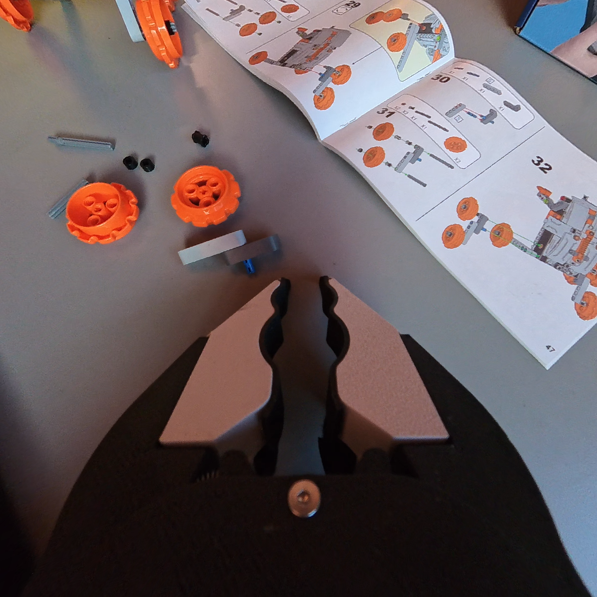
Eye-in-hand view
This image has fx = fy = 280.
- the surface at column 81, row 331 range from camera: 155 millimeters.
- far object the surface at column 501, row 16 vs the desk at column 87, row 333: The surface at column 501, row 16.
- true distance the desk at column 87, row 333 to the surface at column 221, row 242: 88 millimeters.
